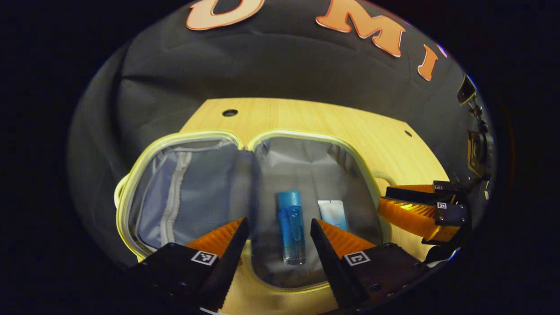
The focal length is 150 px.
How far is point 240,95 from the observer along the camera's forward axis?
53.9 cm

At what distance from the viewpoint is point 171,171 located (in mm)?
239

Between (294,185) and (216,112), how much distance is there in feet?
1.400

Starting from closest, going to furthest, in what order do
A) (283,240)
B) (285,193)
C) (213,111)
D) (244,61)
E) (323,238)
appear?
(323,238)
(283,240)
(285,193)
(244,61)
(213,111)

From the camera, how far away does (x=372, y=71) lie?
40.3cm

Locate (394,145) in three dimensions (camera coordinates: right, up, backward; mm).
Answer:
(455, 57, -435)

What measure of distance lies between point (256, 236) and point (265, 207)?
0.061 metres

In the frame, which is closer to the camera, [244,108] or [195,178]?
[195,178]

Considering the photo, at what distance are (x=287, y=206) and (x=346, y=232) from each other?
0.414 feet

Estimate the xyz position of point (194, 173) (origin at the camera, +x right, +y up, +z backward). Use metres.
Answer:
(-0.165, -0.035, -0.242)

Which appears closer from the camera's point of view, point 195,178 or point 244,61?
point 195,178

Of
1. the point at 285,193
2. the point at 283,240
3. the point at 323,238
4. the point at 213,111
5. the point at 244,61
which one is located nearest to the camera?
the point at 323,238

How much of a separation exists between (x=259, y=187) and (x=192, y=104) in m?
0.572

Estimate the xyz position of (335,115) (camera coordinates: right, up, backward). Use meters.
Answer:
(0.229, 0.197, -0.537)

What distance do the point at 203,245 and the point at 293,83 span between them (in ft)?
1.932

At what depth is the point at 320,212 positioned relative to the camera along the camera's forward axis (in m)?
0.239

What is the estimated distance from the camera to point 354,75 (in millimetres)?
441

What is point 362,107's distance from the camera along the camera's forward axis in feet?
1.973

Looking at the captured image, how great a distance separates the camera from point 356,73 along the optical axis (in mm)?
427

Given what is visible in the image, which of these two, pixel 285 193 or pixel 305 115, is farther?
pixel 305 115

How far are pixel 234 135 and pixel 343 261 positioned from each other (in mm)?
290

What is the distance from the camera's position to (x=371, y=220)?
188 millimetres

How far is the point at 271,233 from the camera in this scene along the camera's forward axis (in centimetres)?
19.9
